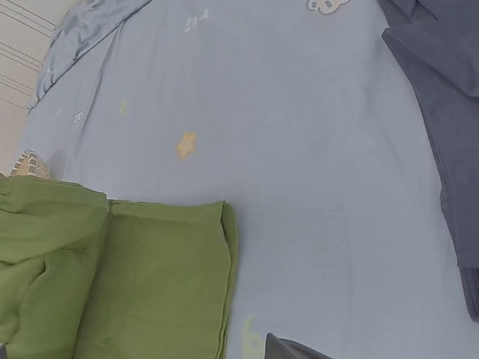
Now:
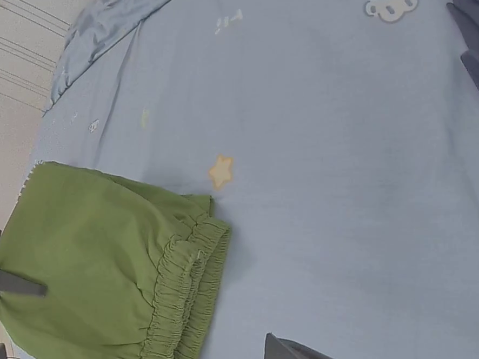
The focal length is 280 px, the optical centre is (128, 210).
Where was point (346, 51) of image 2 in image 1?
[289, 41]
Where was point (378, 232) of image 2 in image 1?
[309, 180]
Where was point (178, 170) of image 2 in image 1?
[151, 149]
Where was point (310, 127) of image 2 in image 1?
[257, 103]
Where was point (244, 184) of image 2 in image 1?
[203, 154]
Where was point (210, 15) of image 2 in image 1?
[182, 15]
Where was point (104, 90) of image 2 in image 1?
[87, 85]
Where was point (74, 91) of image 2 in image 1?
[59, 87]
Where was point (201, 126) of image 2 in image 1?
[171, 110]
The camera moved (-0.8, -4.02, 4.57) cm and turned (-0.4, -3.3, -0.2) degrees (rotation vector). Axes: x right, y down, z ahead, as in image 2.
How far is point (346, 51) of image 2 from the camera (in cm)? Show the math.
Match in image 1: (289, 41)
Lens distortion: too large to triangulate
Depth by eye ~ 18.9 cm
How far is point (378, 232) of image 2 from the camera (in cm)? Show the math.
Match in image 1: (309, 180)
Lens distortion: too large to triangulate
Depth by eye ~ 14.8 cm
